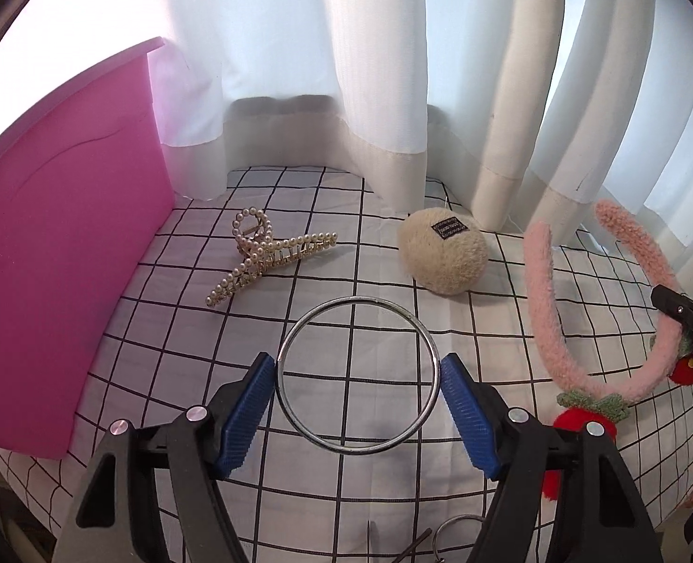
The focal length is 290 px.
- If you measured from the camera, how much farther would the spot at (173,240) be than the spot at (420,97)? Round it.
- 7 cm
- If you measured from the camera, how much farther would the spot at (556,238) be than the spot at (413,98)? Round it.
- 7 cm
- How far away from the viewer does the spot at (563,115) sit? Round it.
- 16 cm
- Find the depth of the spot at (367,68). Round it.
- 17 cm
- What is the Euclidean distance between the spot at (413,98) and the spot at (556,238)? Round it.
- 21 cm
